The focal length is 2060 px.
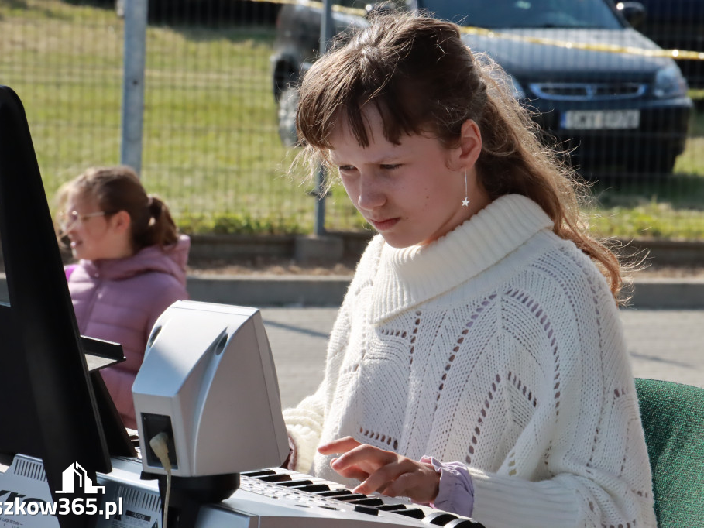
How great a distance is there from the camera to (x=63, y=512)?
6.82 ft

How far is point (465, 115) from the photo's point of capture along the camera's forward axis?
11.6 feet

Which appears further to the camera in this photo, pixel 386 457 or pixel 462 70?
pixel 462 70

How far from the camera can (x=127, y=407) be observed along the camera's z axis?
16.7ft

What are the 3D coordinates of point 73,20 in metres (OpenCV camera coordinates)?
(-2.07, -1.81, 15.30)

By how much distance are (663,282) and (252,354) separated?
11.8 meters

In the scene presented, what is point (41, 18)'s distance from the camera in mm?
16420

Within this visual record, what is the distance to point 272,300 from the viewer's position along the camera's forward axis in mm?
13033

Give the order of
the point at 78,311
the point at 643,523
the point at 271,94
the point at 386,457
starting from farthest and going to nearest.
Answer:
the point at 271,94, the point at 78,311, the point at 643,523, the point at 386,457

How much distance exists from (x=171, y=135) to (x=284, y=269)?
2.04 metres

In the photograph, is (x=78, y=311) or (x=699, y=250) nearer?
(x=78, y=311)

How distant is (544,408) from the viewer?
333cm

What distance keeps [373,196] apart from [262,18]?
1247 centimetres

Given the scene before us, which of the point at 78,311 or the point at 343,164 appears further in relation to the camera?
the point at 78,311

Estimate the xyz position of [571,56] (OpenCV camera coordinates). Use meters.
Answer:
(1.58, -1.50, 14.81)

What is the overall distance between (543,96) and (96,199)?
8285 millimetres

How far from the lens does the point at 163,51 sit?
51.2ft

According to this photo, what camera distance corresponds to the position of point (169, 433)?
6.33ft

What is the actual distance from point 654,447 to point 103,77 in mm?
11402

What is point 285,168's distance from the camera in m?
4.70

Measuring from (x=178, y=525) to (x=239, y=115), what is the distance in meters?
13.1

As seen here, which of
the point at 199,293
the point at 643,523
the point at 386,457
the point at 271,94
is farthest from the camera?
the point at 271,94

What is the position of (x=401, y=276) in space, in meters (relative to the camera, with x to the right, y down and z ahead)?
(0.09, 0.02, 3.88)
